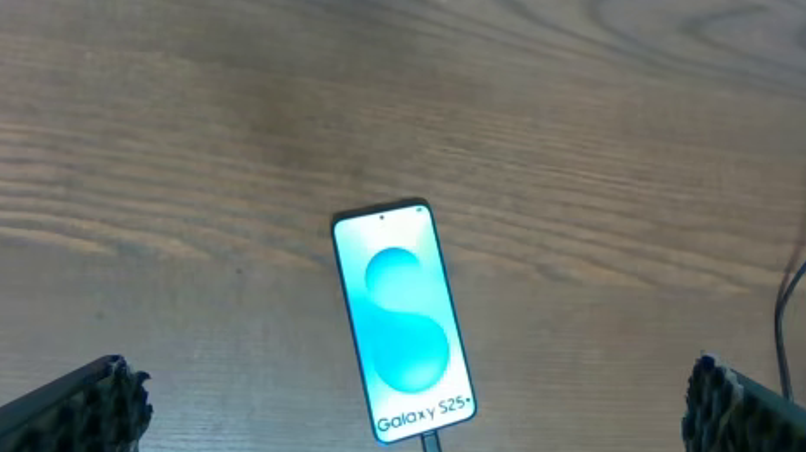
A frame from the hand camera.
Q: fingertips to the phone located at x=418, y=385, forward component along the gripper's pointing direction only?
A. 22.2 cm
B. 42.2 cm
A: A
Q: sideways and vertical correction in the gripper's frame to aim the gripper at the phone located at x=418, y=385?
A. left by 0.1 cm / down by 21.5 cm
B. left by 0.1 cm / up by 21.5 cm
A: A
